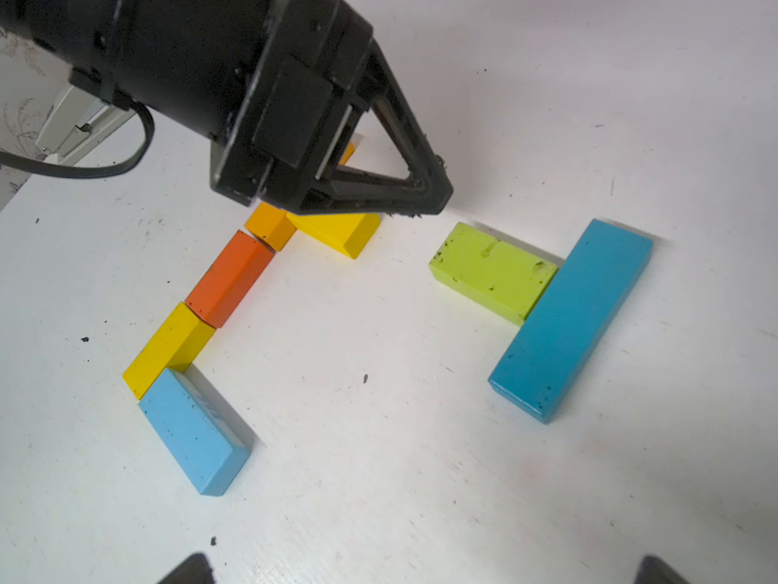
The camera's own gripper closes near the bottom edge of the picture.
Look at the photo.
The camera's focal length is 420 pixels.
Q1. How would the gripper need to translate, in its own coordinates, for its tips to touch the light blue block at (566, 324)?
1) left: 2.6 inches / up: 0.4 inches / forward: 4.3 inches
2) right: 2.6 inches / up: 0.4 inches / forward: 4.3 inches
A1. 2

Q2. Relative to the hand, does the pale yellow block at (174, 345) fall on the left or right?
1) right
2) left
A2. 2

Q3. Along the gripper's pointing direction, would the pale yellow block at (174, 345) lie beyond a 10 inches advance?
1) No
2) Yes
A3. 1

